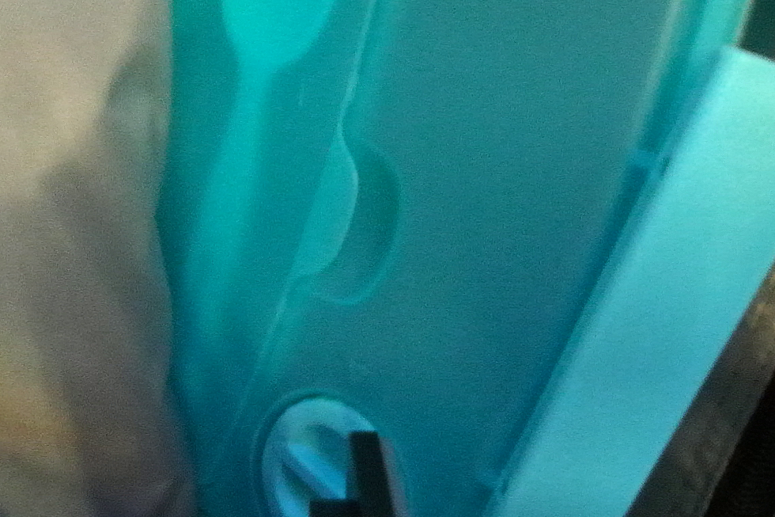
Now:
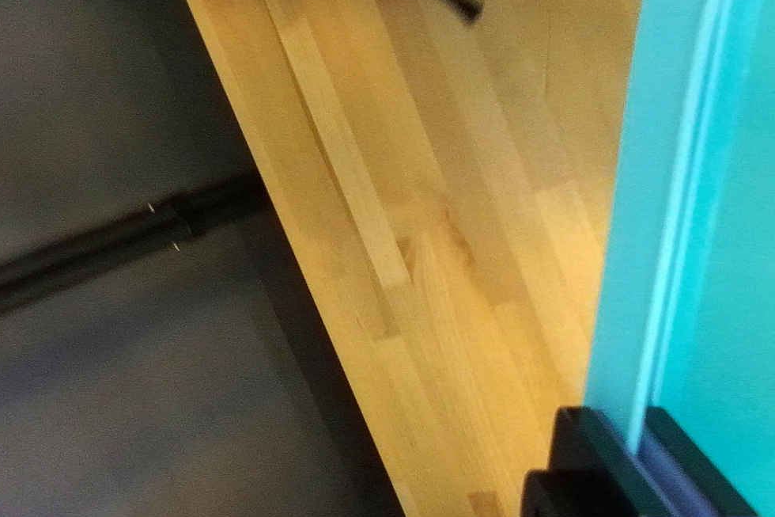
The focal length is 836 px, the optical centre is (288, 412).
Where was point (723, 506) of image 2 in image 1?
on the gripper
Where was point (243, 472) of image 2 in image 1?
out of view
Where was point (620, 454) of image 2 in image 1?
on the gripper
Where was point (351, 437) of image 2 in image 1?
out of view
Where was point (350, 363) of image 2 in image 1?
out of view
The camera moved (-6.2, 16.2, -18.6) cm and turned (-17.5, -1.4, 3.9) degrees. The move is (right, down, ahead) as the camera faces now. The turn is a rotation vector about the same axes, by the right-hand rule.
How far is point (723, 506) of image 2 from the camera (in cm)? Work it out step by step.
In image 1: it moves with the camera, so can't triangulate
Depth ≈ 12.2 cm
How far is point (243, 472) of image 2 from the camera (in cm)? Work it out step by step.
In image 1: out of view, so can't triangulate
Depth ≈ 80.1 cm
